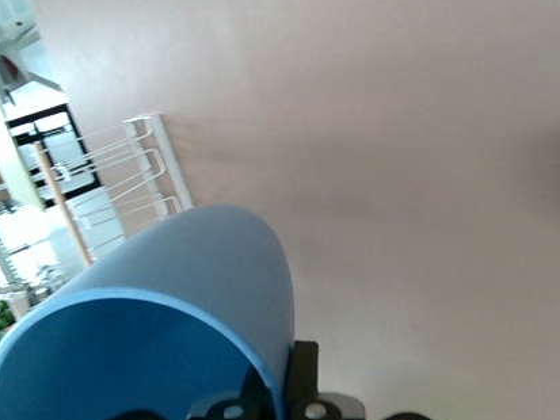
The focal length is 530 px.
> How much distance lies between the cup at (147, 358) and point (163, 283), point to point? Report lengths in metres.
Close to 0.082 metres.
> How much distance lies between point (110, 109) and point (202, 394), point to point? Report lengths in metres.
Close to 0.893 metres.
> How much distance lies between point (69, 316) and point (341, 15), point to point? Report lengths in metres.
Close to 0.350 metres.
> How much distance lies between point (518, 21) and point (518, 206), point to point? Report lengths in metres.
Close to 0.135 metres.
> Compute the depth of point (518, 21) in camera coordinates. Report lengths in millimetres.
Point (518, 21) sits about 314 millimetres away.
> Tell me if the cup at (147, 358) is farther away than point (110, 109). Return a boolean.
False
